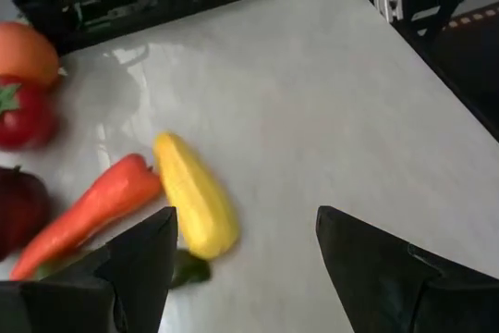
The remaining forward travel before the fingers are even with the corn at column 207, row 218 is 3.6 in.
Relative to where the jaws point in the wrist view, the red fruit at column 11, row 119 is 0.4 in up.
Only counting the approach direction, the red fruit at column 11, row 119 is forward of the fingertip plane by 6.1 in.
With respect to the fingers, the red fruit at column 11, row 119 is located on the left.
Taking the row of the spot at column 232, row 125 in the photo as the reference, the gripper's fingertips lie below it.
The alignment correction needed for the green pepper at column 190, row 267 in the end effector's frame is 1.2 in left and 3.4 in down.
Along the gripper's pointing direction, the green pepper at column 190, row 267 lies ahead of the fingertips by 3.3 in.
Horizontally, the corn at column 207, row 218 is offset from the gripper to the left.
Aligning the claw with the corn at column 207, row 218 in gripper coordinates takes 0.7 in left and 2.0 in down.
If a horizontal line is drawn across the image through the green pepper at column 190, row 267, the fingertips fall above it.
